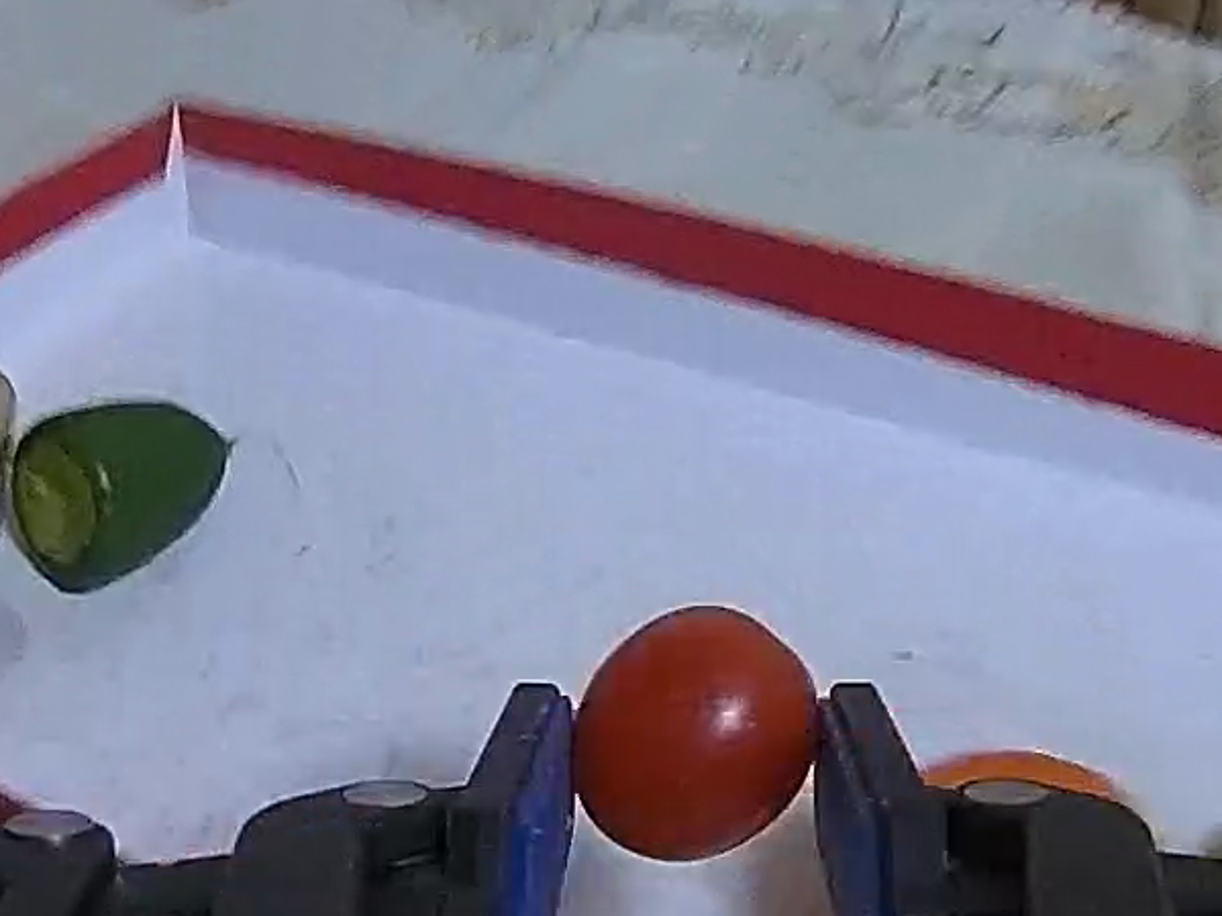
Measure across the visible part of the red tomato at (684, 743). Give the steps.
Real size ≈ 2.3 cm
Opposite edges: (600, 828), (783, 645)
Size in the image = √((783 − 600)² + (828 − 645)²) = 259 px
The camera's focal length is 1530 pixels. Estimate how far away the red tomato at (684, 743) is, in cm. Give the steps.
Depth = focal length × real size / size in the image = 1530 × 2.3 / 259 = 13.6 cm
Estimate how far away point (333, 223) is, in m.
0.343
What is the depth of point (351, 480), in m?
0.283
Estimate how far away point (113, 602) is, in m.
0.246
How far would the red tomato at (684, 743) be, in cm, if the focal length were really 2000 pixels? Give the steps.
Depth = focal length × real size / size in the image = 2000 × 2.3 / 259 = 17.8 cm
